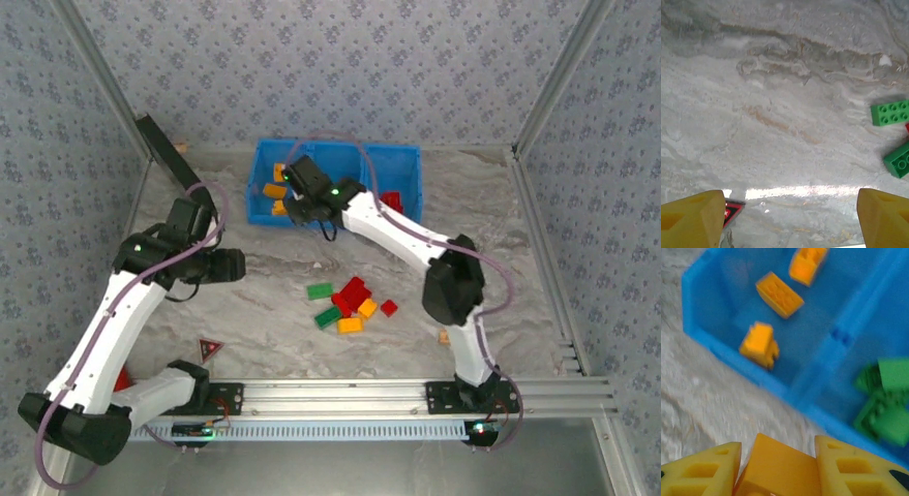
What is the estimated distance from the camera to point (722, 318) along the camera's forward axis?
0.262m

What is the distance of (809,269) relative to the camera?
0.907ft

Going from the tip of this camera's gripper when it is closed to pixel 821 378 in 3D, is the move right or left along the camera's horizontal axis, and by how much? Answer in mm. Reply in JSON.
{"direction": "right", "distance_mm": 35}

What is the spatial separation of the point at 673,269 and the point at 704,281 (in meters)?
0.169

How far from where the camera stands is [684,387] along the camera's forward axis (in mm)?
266

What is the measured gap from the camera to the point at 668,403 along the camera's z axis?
10.21 inches

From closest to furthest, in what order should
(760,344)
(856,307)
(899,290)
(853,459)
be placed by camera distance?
(853,459)
(856,307)
(760,344)
(899,290)

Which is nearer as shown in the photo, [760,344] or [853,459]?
[853,459]

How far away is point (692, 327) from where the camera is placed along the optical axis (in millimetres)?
219

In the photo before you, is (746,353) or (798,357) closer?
(746,353)

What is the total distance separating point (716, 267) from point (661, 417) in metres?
0.198

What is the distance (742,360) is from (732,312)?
0.093 meters

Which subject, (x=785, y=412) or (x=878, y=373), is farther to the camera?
(x=785, y=412)

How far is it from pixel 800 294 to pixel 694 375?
0.642 feet

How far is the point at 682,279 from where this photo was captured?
0.595ft

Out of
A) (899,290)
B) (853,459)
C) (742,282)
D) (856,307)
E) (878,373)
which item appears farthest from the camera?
(899,290)

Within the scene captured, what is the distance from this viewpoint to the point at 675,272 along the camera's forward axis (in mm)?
311

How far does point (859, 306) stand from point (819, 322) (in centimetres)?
11.7

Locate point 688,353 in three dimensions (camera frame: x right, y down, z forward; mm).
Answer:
(-138, -27, 278)

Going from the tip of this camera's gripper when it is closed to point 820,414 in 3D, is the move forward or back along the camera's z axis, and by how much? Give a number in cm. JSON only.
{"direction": "forward", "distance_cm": 11.7}

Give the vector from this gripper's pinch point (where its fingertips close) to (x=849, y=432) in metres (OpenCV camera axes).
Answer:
(0.069, 0.025, 0.114)

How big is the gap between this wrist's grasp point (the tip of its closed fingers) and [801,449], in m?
0.174

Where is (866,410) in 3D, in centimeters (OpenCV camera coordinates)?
(9.8, 4.5, 24.6)

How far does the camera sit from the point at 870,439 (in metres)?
0.234

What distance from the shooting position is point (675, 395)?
0.263 metres

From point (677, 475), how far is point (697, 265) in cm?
18.8

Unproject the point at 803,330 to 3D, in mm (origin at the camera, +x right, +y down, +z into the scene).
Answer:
(26, -60, 291)
